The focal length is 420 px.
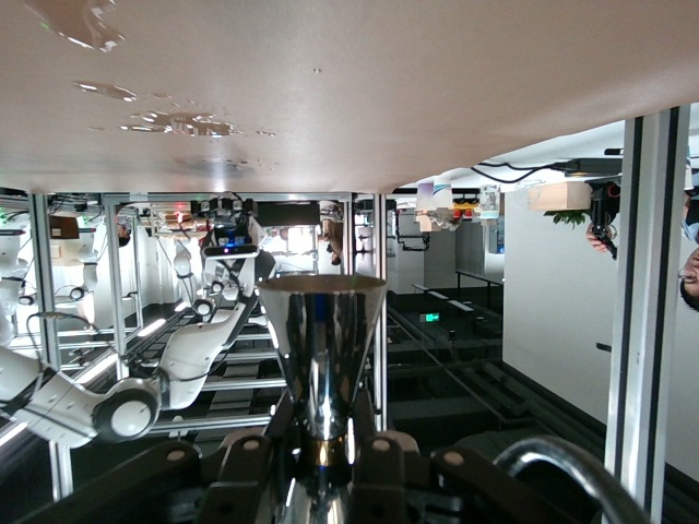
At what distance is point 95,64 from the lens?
1.030 feet

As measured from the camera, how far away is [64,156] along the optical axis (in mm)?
704

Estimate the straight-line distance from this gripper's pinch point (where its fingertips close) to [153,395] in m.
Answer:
0.857

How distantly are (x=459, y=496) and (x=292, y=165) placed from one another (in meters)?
0.827

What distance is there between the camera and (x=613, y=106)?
43.9 centimetres

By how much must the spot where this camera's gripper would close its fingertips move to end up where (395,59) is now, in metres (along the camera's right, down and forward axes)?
(0.042, -0.217, 0.149)

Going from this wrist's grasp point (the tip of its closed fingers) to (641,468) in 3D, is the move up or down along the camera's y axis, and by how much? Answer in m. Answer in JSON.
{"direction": "down", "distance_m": 0.149}

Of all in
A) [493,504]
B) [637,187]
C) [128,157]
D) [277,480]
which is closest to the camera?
[493,504]

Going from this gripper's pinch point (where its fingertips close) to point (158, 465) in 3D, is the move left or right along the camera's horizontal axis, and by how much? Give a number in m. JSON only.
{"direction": "left", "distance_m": 0.039}

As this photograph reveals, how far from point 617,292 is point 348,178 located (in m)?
0.793

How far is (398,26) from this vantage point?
0.261 meters

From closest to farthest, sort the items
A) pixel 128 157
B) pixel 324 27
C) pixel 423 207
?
pixel 324 27
pixel 128 157
pixel 423 207

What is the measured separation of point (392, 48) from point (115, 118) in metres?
0.338

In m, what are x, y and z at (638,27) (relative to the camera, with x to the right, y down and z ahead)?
(0.182, -0.153, 0.268)

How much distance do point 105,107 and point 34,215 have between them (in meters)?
1.264

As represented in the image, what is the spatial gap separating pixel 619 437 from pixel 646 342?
114mm

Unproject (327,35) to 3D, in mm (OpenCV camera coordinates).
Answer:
(-17, -150, 272)

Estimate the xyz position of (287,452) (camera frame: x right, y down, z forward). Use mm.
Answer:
(-20, 58, 131)

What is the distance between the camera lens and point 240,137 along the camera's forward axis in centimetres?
58.1

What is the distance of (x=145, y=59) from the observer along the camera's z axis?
1.004ft

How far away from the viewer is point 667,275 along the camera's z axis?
1.369 ft

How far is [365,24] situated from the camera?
257 mm

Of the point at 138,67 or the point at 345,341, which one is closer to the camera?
the point at 345,341

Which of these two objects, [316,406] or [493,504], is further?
[316,406]

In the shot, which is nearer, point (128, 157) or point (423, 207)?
point (128, 157)

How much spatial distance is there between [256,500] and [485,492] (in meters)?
0.052

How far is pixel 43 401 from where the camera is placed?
0.775 metres
